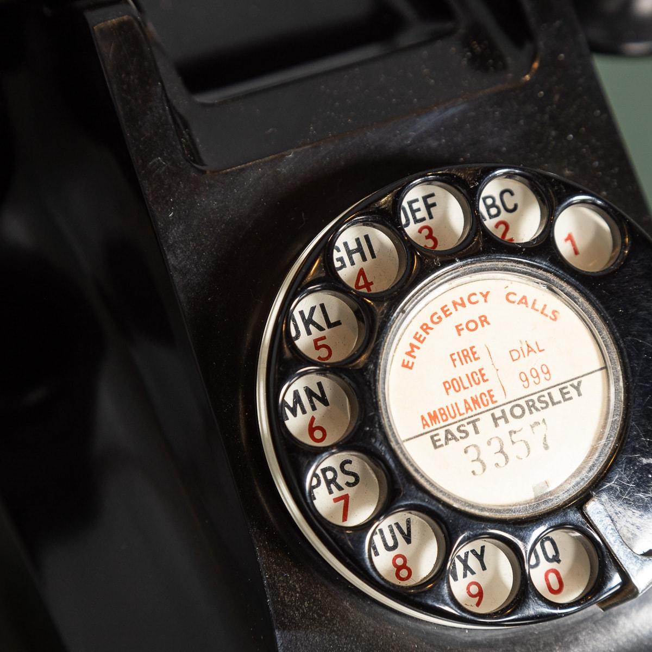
Prompt: How far into the scene is the white dial card, counting from the camera (inches)? No need to be exact.
Response: Roughly 8 inches from the viewpoint.

